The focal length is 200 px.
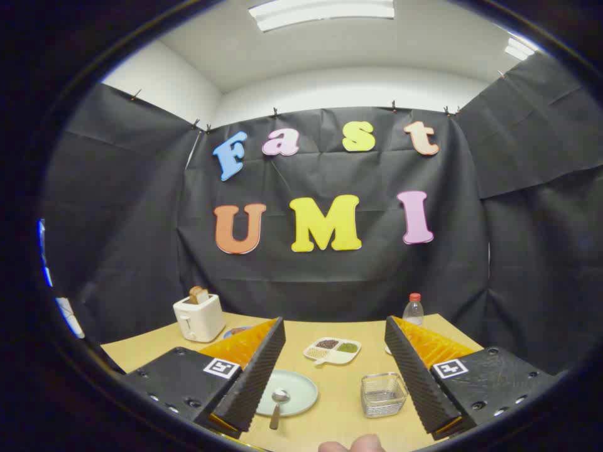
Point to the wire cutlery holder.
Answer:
(383, 395)

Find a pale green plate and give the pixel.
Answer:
[299, 389]

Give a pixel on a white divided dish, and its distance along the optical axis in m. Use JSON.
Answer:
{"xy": [331, 350], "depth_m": 0.509}

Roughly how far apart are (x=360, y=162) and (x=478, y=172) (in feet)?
2.231

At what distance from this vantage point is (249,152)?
48.10 inches

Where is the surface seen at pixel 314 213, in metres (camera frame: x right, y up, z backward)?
(0.064, 0.075, -1.025)

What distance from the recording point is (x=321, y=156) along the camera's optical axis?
1076mm

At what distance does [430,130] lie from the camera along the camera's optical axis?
0.916 m

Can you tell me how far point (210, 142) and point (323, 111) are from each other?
2.945 feet

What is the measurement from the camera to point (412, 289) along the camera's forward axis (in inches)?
32.38

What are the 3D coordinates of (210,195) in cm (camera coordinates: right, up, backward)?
(-61.3, 22.7, -122.9)

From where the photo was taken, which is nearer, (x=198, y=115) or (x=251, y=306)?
(x=251, y=306)

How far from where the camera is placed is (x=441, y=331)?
0.489 m

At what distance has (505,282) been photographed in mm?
519

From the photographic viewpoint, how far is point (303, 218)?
103.2cm

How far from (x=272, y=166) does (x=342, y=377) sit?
1175 mm

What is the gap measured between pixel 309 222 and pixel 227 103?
5.752 ft

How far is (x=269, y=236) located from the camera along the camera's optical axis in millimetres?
1060

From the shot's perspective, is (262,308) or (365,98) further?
(365,98)

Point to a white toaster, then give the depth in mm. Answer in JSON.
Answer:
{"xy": [198, 317], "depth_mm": 545}

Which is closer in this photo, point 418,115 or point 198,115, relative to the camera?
point 418,115

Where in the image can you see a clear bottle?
(413, 310)
